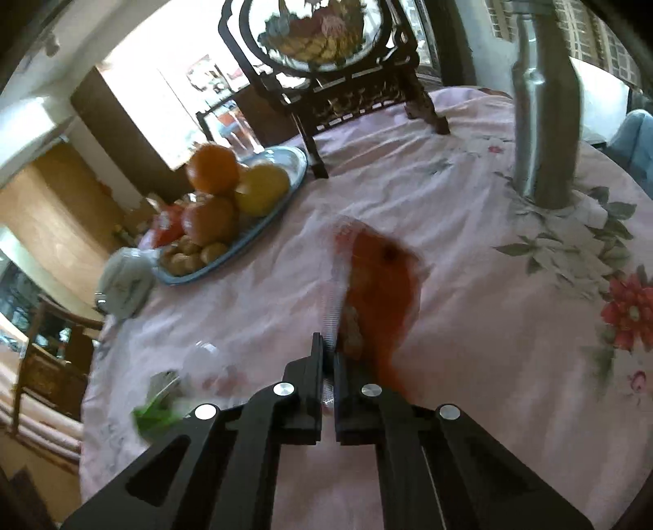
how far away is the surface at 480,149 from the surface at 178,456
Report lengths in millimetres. roughly 384 millimetres
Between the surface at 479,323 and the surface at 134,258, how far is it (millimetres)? roughly 499 millimetres
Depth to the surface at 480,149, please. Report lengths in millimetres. roughly 251 millimetres
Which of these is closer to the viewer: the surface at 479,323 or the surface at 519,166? the surface at 479,323
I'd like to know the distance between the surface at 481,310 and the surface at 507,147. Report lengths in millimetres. roughly 248 millimetres
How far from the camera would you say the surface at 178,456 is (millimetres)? roughly 51 millimetres
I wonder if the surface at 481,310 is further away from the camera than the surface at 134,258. no
